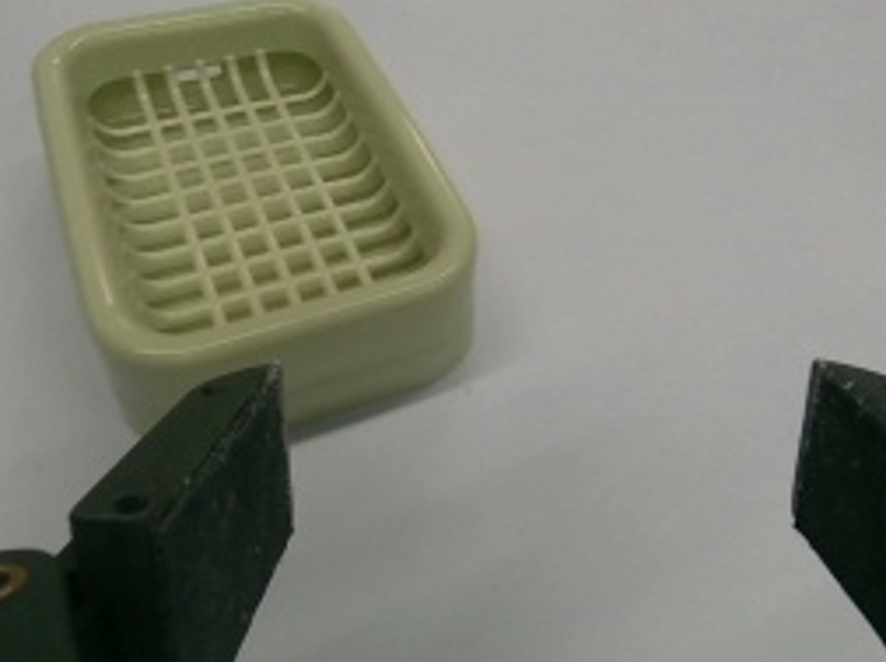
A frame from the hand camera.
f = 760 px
Query: Is the soap dish near x=271, y=232 thinner than 7 inches across? Reply YES or NO.
Result: YES.
Query: State which way the soap dish near x=271, y=232 must move sideways for it to be horizontally centred in the photo.
Result: right
